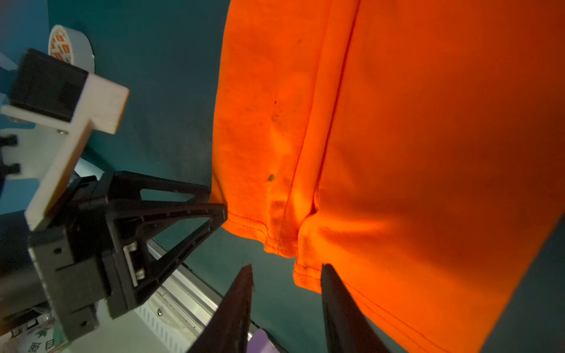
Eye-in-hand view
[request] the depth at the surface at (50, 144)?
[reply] Approximately 11.1cm.
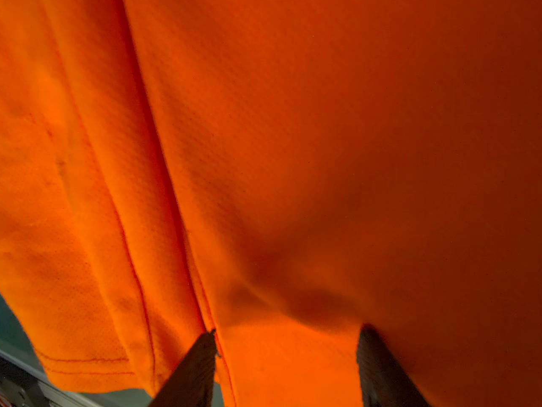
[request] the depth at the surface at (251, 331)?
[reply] Approximately 10.3cm.
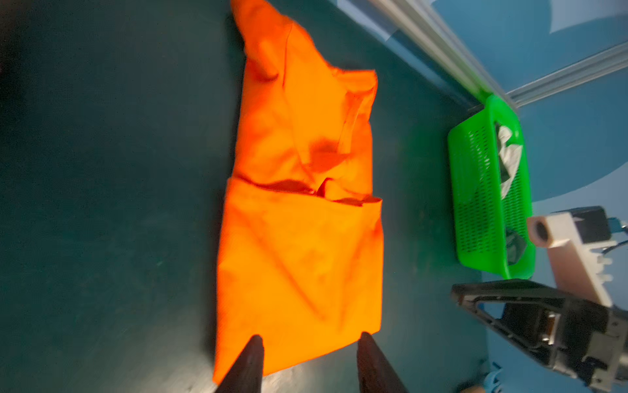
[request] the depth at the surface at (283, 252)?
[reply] Approximately 22.1cm.
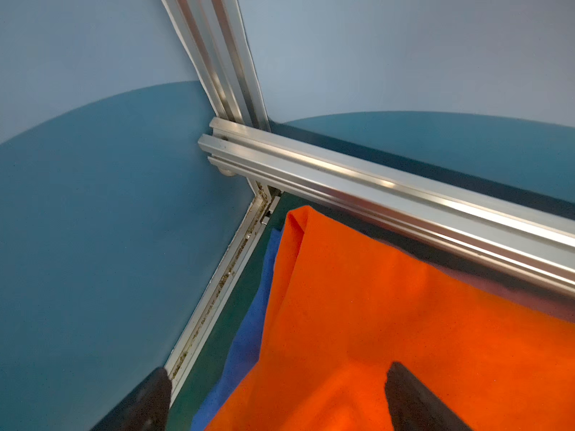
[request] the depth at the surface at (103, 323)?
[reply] Approximately 19.1cm.
